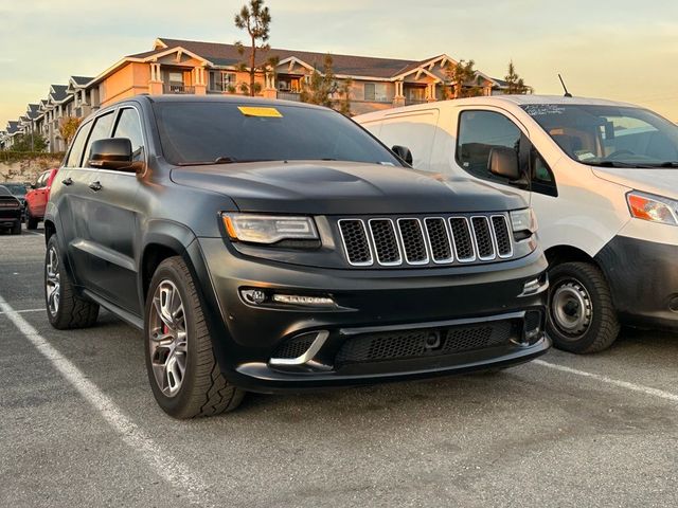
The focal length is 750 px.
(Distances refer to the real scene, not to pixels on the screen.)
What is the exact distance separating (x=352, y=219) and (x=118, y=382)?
2046mm

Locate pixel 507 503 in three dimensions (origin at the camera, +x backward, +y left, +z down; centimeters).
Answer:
(-286, -64, 95)

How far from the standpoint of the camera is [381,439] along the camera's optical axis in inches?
140

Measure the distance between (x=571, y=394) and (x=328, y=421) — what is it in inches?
57.3

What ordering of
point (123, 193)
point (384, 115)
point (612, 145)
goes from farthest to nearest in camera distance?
point (384, 115)
point (612, 145)
point (123, 193)

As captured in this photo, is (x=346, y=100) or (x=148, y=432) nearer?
(x=148, y=432)

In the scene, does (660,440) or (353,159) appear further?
(353,159)

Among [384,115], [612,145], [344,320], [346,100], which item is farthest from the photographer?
[346,100]

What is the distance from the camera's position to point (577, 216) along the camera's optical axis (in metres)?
5.21

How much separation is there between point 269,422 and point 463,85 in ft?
172

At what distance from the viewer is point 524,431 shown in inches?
144

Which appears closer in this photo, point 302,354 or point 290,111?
point 302,354

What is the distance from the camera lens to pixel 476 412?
3943 mm

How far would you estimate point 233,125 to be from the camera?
15.4 ft

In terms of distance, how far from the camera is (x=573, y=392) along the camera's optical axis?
4316 millimetres

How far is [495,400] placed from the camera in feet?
13.6

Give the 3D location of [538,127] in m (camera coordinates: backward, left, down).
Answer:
(-5.67, -1.51, -0.96)

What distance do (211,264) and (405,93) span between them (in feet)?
209

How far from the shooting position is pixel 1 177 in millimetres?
46188

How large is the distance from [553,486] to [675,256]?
7.23ft

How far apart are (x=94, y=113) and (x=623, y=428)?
4574mm

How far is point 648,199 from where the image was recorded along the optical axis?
4789 millimetres

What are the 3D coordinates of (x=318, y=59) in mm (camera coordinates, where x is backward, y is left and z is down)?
(-63406, 1746, -16430)
